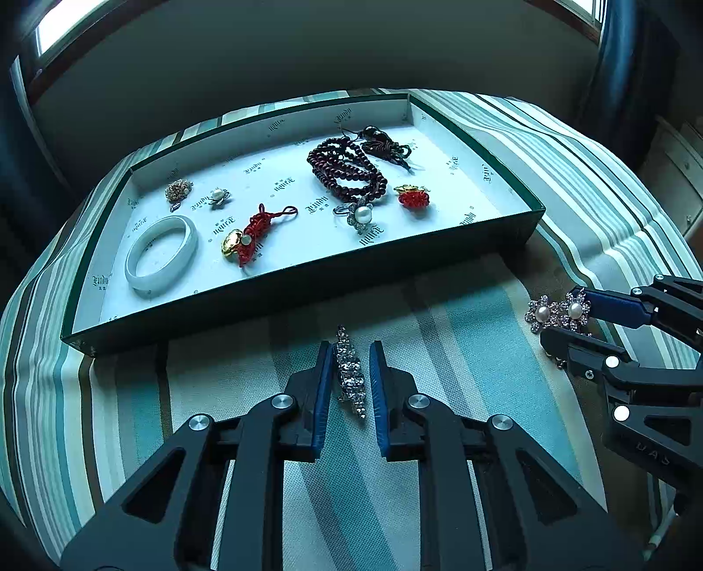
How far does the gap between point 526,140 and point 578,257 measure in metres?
0.21

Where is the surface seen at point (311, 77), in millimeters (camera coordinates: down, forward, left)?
(-462, 468, 91)

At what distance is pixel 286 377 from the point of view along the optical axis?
0.408 ft

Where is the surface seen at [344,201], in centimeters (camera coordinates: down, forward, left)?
(-6.0, 19.0, 0.5)

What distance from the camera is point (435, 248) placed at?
135 mm

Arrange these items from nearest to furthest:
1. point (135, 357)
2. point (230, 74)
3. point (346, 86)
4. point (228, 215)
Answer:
1. point (135, 357)
2. point (228, 215)
3. point (230, 74)
4. point (346, 86)

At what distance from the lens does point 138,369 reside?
12.3 cm

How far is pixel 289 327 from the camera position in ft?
0.46

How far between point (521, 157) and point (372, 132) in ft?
0.57

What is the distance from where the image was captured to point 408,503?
89mm

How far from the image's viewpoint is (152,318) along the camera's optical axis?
4.35 inches

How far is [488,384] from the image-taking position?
4.61 inches

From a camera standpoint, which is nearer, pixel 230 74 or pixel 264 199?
pixel 264 199

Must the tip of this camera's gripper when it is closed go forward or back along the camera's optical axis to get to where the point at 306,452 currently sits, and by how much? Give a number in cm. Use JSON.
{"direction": "back", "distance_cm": 6.7}

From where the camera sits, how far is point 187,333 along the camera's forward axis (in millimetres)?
133

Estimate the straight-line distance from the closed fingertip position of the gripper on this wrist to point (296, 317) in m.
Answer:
0.04

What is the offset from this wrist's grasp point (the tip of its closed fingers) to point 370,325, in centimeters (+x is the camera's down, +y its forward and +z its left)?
(-1.4, 0.8, -1.0)

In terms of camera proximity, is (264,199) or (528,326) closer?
(528,326)

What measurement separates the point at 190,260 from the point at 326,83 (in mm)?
544

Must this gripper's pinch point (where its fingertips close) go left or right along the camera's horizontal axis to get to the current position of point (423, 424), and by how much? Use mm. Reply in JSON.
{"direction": "right", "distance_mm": 21}

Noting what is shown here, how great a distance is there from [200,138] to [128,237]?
0.410ft

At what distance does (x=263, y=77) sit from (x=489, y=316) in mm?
618

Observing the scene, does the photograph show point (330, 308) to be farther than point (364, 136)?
No

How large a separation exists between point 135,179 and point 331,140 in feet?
0.74

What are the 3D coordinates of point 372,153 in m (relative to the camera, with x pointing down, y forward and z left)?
(-0.118, 0.224, -0.019)

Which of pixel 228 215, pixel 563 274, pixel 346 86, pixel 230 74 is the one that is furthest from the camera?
pixel 346 86

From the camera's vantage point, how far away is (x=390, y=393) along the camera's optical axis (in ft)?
0.28
